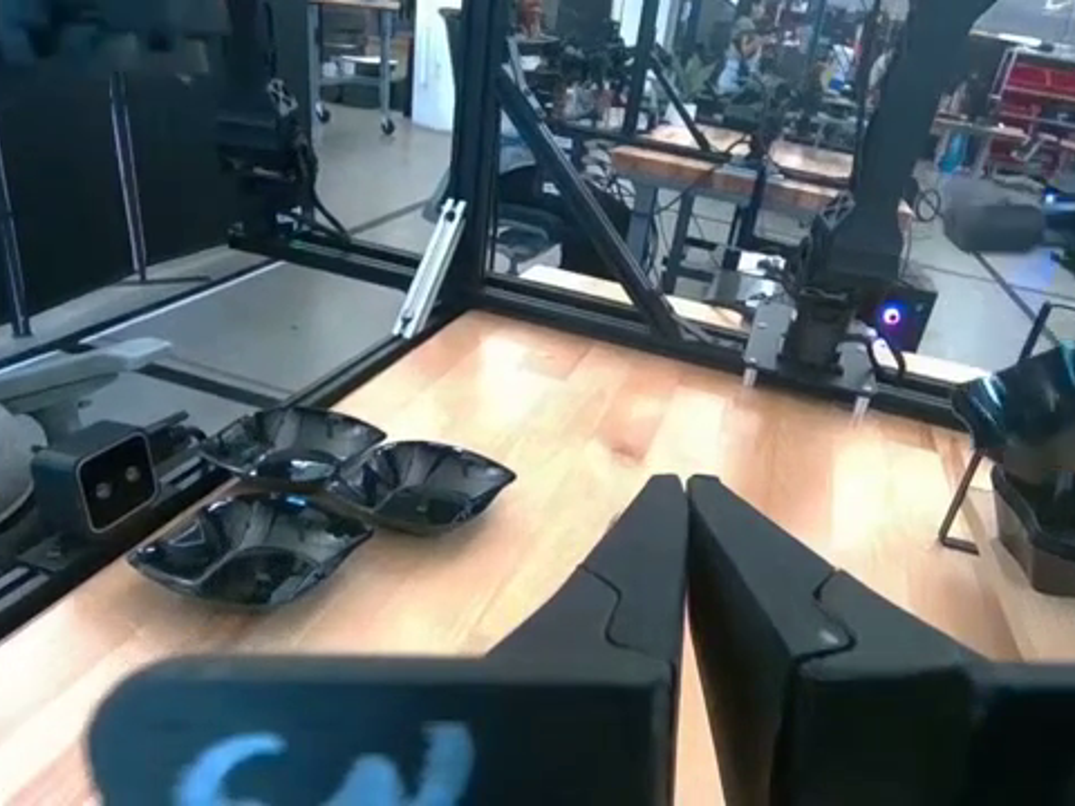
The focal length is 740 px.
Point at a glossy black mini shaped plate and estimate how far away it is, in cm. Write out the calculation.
Pixel: (265, 545)
Edges: (131, 550), (350, 550)
Apparent size = 350 - 131 = 219 px
Actual size ≈ 10.0 cm
Depth = focal length × actual size / apparent size = 740 × 10.0 / 219 = 33.8 cm
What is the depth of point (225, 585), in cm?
33.2
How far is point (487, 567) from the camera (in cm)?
38.3
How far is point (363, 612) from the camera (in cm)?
34.4
